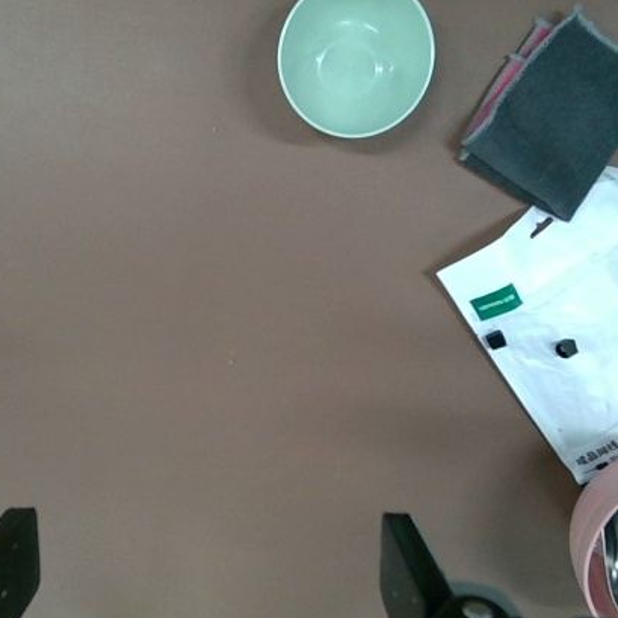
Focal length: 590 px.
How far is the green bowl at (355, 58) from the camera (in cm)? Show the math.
Actual span ≈ 12.0 cm
Edge pixels: (278, 55), (434, 55)
Span in pixels = 434 − 278 = 156 px
Distance = focal length × actual span / span in pixels = 590 × 12.0 / 156 = 45.4 cm
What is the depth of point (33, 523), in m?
0.15
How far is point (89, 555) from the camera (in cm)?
62.0
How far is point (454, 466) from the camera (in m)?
0.58
